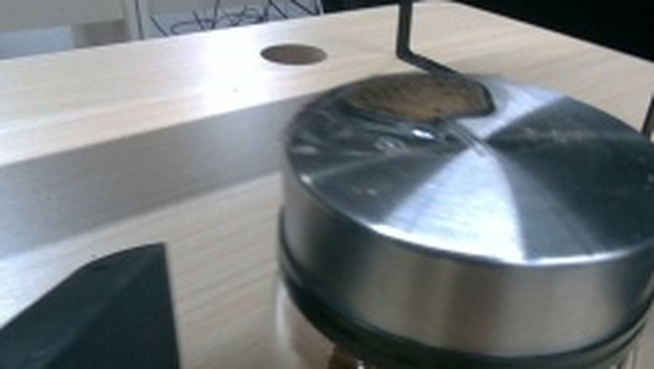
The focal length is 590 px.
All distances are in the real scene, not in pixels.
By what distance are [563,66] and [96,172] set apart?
43.9 cm

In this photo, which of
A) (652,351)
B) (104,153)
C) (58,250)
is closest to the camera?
(652,351)

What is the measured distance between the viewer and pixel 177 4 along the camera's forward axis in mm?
1720

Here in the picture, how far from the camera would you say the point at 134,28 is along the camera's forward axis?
166.7cm

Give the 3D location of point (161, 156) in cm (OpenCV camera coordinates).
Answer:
(-10.6, -1.8, 40.1)

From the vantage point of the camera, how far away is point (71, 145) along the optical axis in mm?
412

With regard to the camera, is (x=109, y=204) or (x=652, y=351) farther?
(x=109, y=204)

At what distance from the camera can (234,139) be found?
42.5 centimetres

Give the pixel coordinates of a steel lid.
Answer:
(478, 218)

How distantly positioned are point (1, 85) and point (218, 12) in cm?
135.5

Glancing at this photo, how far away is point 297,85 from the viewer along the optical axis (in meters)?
0.52

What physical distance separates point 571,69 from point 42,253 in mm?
489

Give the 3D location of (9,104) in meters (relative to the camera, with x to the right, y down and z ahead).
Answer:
(-0.234, -0.059, 0.469)

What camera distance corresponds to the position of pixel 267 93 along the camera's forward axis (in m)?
0.50

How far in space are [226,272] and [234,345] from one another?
5.3cm

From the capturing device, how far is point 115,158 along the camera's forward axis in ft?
1.30

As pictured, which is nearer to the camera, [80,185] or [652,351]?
[652,351]

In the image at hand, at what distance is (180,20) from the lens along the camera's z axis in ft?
5.78
